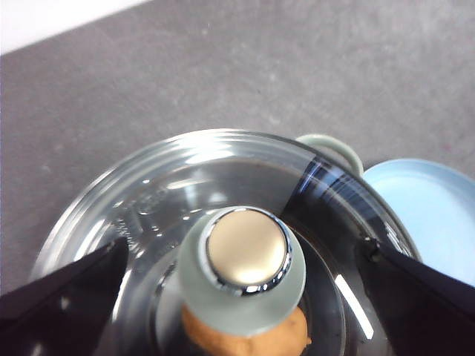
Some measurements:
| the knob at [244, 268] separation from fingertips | 33 millimeters. |
